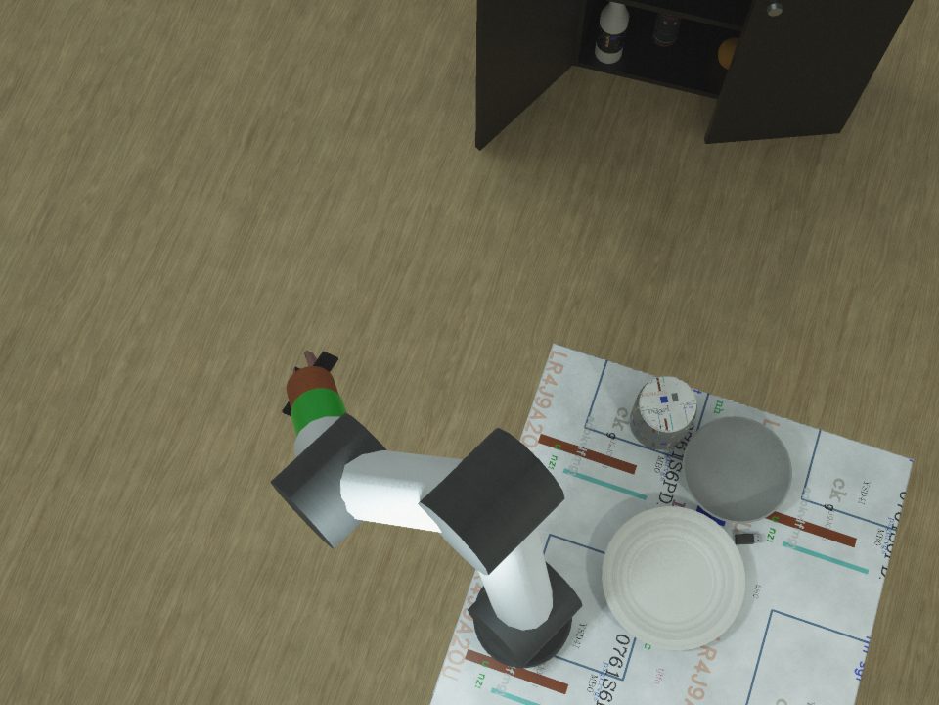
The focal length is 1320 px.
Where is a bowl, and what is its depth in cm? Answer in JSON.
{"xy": [737, 469], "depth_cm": 191.9}
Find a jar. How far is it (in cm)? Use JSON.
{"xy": [663, 412], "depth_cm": 184.4}
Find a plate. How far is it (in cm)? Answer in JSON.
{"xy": [673, 578], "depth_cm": 186.8}
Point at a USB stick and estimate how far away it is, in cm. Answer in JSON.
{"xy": [747, 539], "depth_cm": 188.0}
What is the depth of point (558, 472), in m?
1.92
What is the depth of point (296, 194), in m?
2.80
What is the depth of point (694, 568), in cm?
187.2
